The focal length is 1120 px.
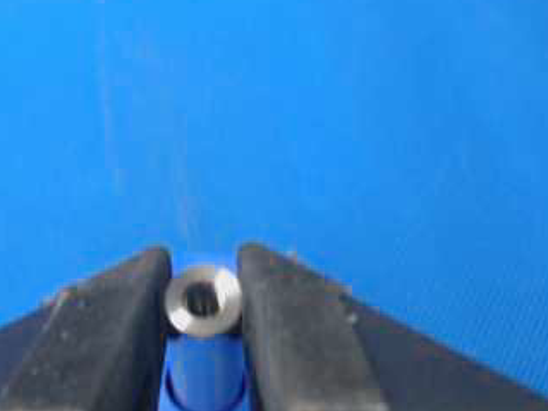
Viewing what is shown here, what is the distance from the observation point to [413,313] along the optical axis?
0.244m

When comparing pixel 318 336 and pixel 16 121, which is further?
pixel 16 121

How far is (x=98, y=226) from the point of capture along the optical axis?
0.814 feet

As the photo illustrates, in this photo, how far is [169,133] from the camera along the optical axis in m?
0.263

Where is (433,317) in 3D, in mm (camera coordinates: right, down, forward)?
(35, 24, 244)

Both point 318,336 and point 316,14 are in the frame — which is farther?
point 316,14

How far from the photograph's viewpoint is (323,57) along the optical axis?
11.00 inches

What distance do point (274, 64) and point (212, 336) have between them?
137 millimetres

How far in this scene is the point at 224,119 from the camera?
26.7 cm

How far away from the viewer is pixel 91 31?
0.910 feet

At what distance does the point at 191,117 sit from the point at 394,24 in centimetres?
5.9

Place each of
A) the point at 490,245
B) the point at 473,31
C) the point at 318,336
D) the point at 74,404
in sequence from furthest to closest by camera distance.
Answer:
the point at 473,31 → the point at 490,245 → the point at 318,336 → the point at 74,404

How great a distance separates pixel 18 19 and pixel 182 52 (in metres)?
0.042

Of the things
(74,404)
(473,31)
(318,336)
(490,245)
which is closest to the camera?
(74,404)

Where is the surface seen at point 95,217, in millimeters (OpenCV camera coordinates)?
(-40, 3, 249)

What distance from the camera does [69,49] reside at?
0.898 ft

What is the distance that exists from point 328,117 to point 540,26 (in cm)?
6.4

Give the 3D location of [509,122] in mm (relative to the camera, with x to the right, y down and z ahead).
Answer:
(57, -20, 274)

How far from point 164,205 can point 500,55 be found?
0.095m

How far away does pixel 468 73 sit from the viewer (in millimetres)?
281

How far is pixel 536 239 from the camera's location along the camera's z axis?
0.257 metres

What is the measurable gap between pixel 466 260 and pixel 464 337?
0.019 metres

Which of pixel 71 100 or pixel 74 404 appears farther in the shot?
pixel 71 100
